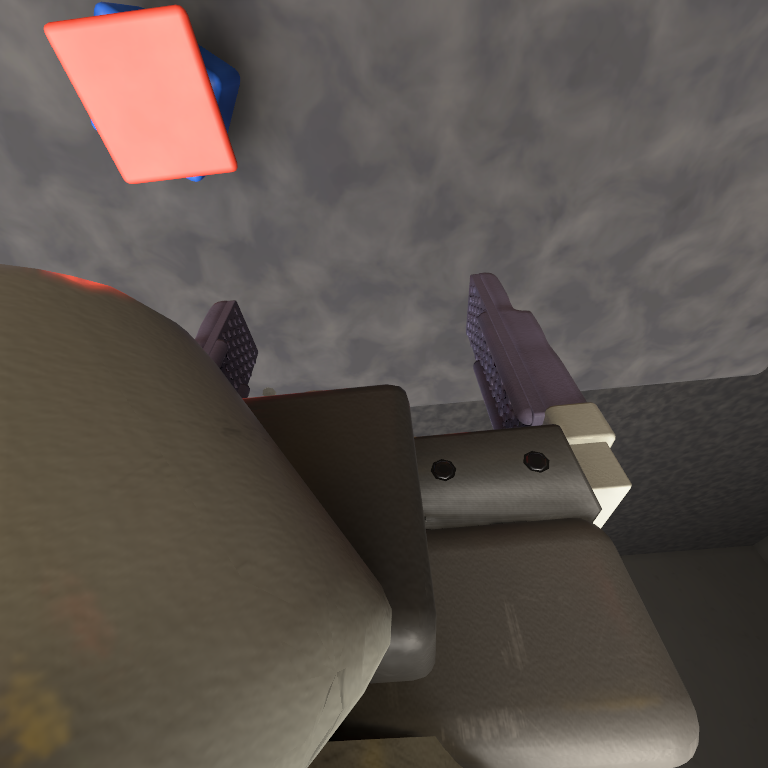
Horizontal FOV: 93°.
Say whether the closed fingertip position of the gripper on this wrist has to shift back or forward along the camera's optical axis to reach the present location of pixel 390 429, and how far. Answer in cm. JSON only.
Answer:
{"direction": "back", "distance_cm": 10.5}

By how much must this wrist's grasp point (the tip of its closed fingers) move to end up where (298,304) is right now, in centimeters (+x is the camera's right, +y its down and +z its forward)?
(-7.0, -4.7, 18.9)

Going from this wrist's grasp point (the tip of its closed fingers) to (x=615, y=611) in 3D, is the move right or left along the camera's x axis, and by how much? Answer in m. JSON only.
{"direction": "right", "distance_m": 0.044}

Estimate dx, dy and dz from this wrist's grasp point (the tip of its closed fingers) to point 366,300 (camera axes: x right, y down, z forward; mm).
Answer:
(-5, -50, 189)

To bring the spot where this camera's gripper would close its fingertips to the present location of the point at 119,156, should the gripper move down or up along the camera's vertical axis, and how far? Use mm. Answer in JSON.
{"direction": "up", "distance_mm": 101}

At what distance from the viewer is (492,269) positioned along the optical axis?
1.073ft

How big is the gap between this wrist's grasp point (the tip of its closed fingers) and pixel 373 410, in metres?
0.11

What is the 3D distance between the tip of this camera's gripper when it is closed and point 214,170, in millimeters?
144

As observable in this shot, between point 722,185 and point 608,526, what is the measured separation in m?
2.93

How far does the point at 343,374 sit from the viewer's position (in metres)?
0.41

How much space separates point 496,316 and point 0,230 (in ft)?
1.29

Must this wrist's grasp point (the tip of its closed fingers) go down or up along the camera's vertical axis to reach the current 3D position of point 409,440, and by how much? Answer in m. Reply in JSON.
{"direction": "down", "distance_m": 0.037}

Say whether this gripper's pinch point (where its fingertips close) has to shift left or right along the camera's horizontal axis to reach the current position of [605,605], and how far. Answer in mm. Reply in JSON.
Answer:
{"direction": "right", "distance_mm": 43}

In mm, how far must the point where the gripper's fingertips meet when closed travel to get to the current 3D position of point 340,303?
198

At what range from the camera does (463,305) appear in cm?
35.2

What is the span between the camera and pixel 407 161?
0.869 ft

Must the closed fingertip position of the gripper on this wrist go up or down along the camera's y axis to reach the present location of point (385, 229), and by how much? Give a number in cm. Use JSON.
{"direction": "up", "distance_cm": 9.9}

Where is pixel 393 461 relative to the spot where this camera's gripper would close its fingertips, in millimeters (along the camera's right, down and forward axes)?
(13, 39, -109)

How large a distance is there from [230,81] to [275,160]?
0.06 metres

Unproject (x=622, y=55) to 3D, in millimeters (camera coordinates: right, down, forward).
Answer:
(152, -209, 229)
